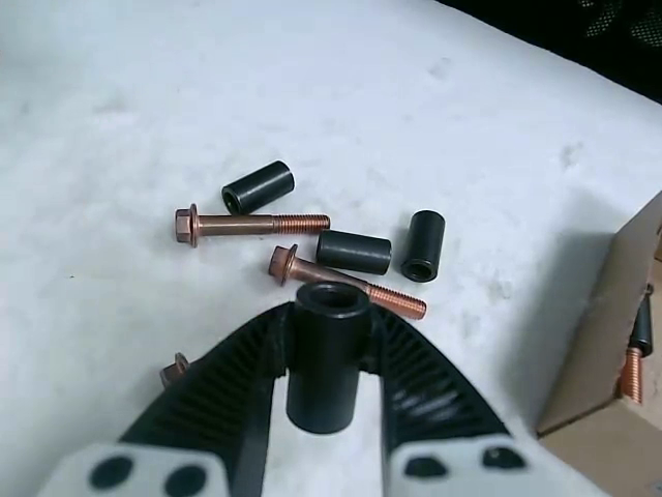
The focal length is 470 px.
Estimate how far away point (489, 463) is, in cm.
7.6
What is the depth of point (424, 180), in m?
0.269
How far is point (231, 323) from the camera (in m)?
0.197
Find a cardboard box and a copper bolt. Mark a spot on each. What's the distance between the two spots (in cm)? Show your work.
Cardboard box: at (607, 435), depth ~ 16.5 cm
Copper bolt: at (191, 225), depth ~ 20.5 cm
Offset across the image ~ 17.6 cm
Depth offset = 20.5 - 16.5 = 4.0 cm
Distance = sqrt(offset across the image**2 + depth offset**2) = sqrt(17.6**2 + 4.0**2) = 18.0 cm
